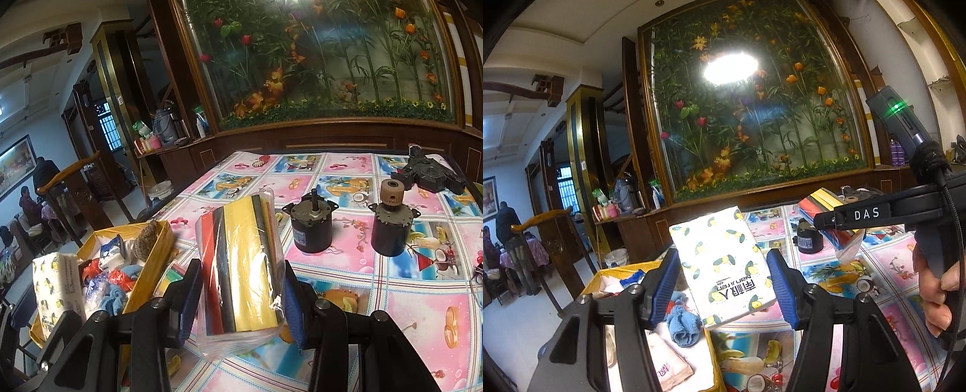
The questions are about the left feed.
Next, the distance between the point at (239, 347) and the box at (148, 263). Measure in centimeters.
24 cm or so.
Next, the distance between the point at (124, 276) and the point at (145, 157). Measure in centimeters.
210 cm or so.
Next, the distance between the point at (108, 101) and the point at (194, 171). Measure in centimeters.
160 cm or so.
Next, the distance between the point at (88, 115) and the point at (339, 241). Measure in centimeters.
422 cm or so.
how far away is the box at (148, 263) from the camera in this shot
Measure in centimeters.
Looks like 28 cm.
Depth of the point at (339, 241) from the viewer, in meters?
0.27 m.
